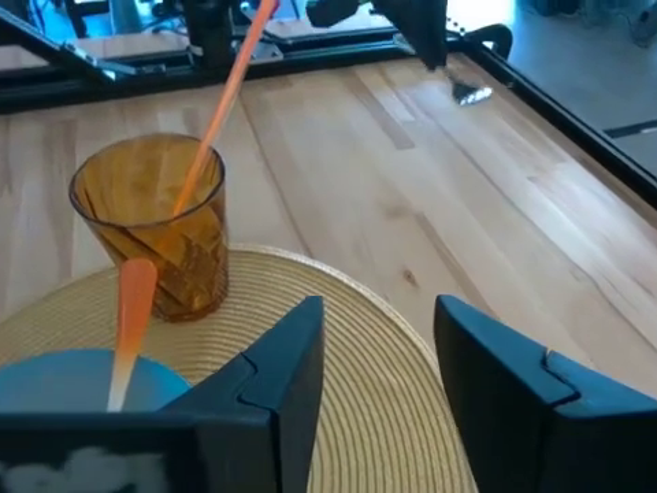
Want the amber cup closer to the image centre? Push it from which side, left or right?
left
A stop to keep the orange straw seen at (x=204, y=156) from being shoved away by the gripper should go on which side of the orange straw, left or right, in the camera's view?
left
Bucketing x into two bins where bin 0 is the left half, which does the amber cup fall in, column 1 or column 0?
column 0
